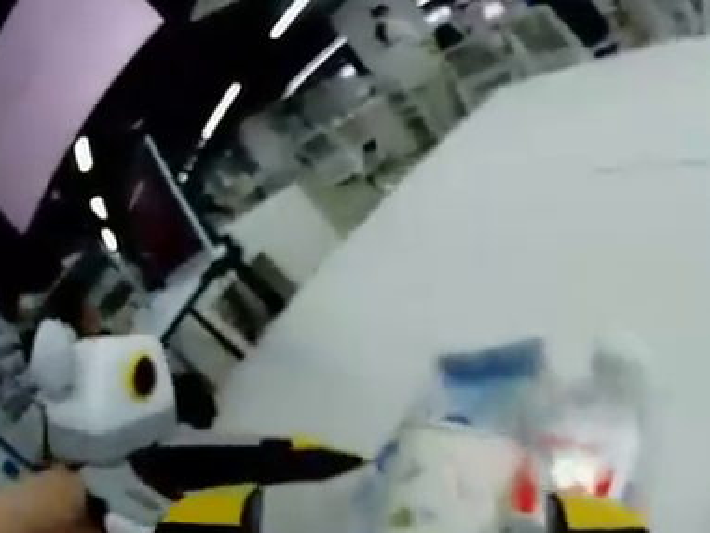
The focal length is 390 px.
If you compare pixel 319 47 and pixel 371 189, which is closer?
pixel 371 189

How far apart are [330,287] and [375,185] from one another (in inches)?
116.24

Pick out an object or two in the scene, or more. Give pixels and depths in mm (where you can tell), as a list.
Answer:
- clear wrapper [584, 444]
- cup [435, 519]: 135 mm

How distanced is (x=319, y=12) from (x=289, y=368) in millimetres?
5350

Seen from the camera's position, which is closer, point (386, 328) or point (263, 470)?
point (263, 470)

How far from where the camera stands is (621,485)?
112 millimetres

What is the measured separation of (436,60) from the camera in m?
2.94

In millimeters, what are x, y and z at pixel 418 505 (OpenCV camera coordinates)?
(25, 99, 141)

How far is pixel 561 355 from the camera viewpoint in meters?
0.24

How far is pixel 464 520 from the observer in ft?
0.43

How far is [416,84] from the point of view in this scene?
319.4 cm

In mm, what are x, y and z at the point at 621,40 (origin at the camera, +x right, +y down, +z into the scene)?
(1425, -1365, 1590)

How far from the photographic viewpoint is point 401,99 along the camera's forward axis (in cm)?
375.8

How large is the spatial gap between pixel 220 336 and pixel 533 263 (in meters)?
1.51

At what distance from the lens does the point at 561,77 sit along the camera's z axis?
2.533 feet

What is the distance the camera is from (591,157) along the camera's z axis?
413 millimetres

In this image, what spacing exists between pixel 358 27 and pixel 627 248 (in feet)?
17.58

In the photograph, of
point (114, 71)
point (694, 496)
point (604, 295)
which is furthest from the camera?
point (114, 71)
